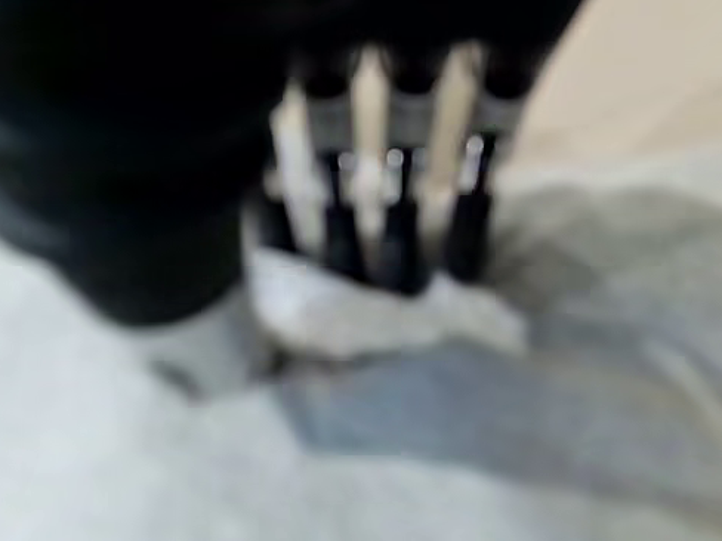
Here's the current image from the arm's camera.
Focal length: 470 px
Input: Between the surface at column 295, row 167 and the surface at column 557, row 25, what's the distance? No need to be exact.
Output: about 10 centimeters
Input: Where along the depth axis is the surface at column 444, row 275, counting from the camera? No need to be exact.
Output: about 16 centimeters
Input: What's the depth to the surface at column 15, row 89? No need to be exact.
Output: about 6 centimeters
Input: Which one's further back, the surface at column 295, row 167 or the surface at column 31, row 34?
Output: the surface at column 295, row 167
